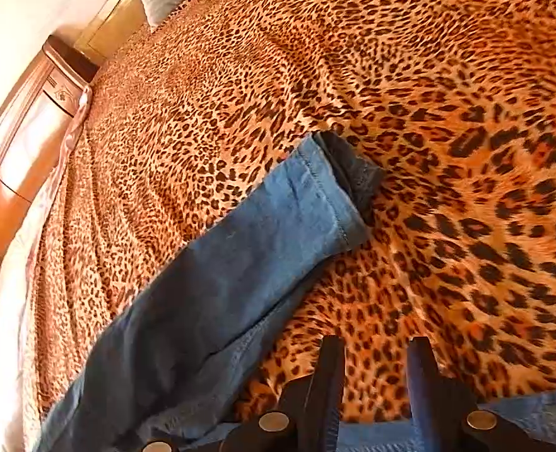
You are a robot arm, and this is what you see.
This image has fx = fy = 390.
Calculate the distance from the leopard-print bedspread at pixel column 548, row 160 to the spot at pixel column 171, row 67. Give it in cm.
72.9 centimeters or so.

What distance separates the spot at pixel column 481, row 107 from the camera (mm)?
Somewhere near 254 millimeters.

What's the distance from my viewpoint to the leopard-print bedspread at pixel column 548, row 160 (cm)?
About 20.5 centimeters.

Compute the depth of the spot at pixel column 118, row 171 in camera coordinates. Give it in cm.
Around 67.3 centimeters.

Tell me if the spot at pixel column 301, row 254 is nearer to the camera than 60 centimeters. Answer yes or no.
Yes

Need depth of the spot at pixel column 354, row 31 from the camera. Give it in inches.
It's 15.6 inches away.

